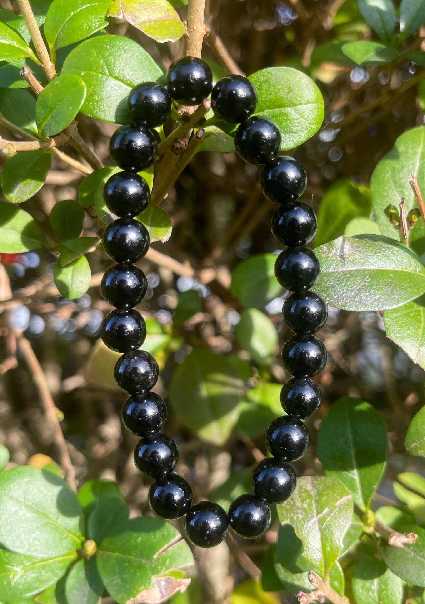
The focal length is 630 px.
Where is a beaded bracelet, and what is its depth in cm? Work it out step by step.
Pixel: (134, 288)
Edge pixels: (188, 57), (224, 535)
Size in pixels = √((224 − 188)² + (535 − 57)²) = 479 px
Real size ≈ 8.5 cm
Distance = focal length × real size / size in pixels = 630 × 8.5 / 479 = 11.2 cm
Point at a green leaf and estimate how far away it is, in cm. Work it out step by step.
Pixel: (353, 447)
Edge pixels: (345, 396), (364, 510)
Size in pixels = √((364 − 345)² + (510 − 396)²) = 116 px
Real size ≈ 2.3 cm
Distance = focal length × real size / size in pixels = 630 × 2.3 / 116 = 12.5 cm
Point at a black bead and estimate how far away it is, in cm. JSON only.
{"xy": [189, 81], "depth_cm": 10.0}
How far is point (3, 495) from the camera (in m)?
0.119
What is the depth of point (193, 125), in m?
0.105
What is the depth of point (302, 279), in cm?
11.1
